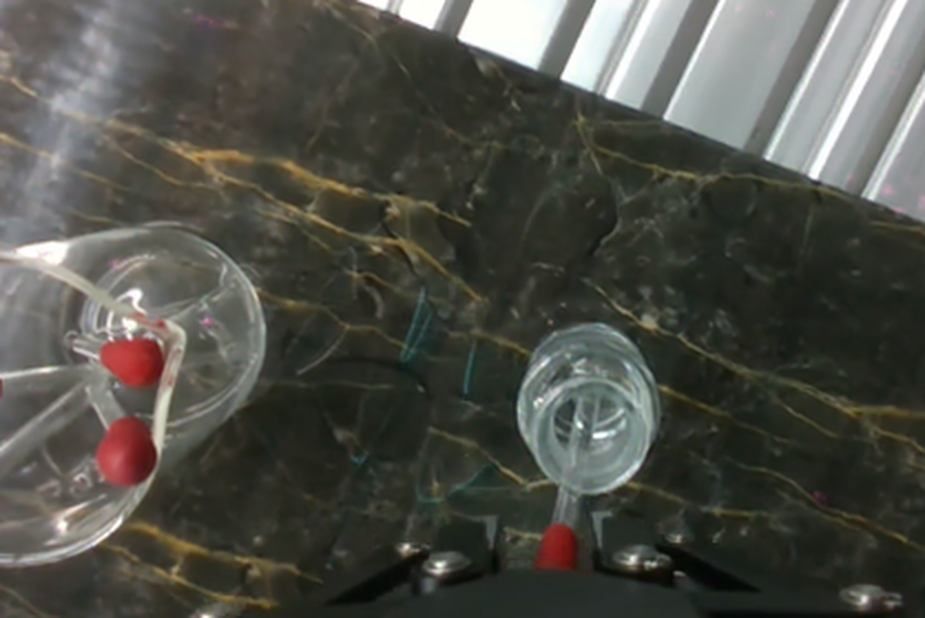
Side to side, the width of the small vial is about 5.2 centimeters.
